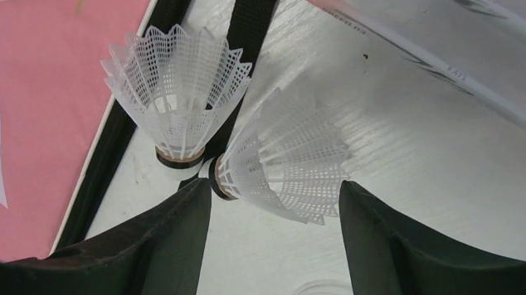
Q: Looking through the wrist camera, on which side of the gripper would you find the white shuttlecock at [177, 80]: left or right?
A: Left.
Q: If someone wants to set a spoon beside the white shuttlecock on the side opposite the gripper, which side, left or right, in the camera's view should they use?
A: Left.
